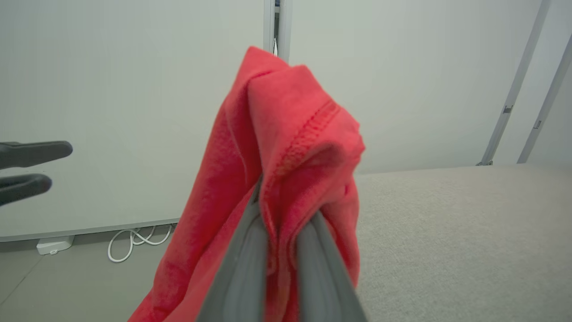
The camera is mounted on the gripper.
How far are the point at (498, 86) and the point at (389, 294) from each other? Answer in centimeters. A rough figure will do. 118 centimeters
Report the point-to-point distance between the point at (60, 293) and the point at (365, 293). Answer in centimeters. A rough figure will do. 83 centimeters
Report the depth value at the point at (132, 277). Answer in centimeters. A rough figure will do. 65 centimeters
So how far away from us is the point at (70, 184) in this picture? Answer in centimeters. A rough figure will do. 64 centimeters
